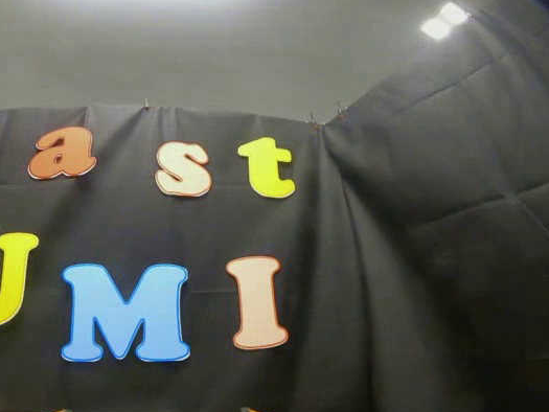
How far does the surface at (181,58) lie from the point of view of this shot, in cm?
231.0 cm
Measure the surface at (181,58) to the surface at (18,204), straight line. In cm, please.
197.2 cm
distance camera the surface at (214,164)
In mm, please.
1163 mm
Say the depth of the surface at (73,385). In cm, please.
63.6 cm
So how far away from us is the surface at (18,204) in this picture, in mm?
819 mm
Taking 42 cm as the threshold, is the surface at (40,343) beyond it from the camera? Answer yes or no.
yes
